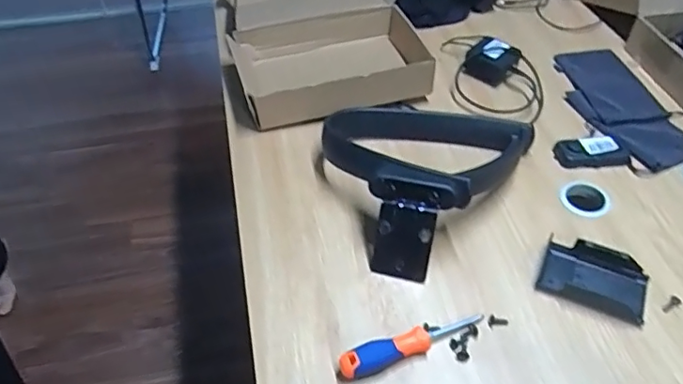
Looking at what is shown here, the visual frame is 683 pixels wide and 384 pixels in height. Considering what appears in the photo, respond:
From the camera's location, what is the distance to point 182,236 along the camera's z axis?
1.773 m

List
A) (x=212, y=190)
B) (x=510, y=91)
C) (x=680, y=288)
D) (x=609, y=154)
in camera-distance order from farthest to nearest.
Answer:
(x=212, y=190) → (x=510, y=91) → (x=609, y=154) → (x=680, y=288)

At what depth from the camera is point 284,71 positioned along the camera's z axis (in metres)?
1.092

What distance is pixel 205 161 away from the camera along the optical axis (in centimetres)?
202.8

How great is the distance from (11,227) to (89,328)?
22.28 inches

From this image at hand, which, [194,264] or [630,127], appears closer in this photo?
[630,127]

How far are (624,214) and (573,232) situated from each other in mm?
95

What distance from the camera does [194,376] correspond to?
56.31 inches

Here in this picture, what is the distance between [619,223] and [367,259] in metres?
0.368

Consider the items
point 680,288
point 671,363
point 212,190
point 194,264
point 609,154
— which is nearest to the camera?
point 671,363

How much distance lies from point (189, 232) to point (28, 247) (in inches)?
19.91

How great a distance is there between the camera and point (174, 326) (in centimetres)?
153.2

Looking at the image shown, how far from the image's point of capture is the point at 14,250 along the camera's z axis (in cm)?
170.2

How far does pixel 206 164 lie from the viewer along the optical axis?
2015mm

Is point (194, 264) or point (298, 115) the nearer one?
point (298, 115)

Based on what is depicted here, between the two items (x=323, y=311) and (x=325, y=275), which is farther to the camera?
(x=325, y=275)

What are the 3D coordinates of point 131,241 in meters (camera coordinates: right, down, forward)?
(-0.694, 0.164, 1.780)

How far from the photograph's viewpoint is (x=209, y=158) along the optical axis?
2.037 m

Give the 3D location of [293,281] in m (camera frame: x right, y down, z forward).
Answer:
(-0.063, 0.117, 0.711)

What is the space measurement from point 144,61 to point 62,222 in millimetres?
980

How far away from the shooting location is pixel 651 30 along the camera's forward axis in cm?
102.5

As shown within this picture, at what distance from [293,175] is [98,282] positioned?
1039 mm

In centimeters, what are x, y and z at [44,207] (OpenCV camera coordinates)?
(-105.4, 5.3, 191.4)
